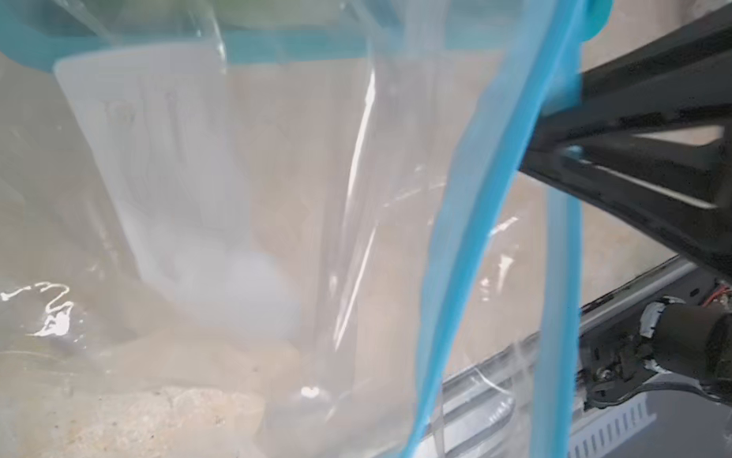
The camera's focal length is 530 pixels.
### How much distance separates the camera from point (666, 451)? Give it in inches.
Around 22.3 in.

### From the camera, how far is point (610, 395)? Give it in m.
Somewhere near 0.505 m.

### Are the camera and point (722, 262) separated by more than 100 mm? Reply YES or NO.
YES.

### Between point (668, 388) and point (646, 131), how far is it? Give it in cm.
Looks like 48.1 cm.

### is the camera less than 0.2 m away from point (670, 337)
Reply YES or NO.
NO.

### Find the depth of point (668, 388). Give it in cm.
54.7 cm or so.

